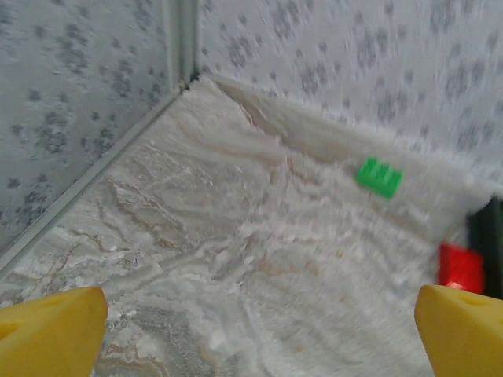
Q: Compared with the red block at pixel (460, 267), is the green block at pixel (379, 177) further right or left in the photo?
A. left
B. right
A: A. left
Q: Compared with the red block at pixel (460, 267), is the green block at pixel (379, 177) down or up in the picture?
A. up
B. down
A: A. up
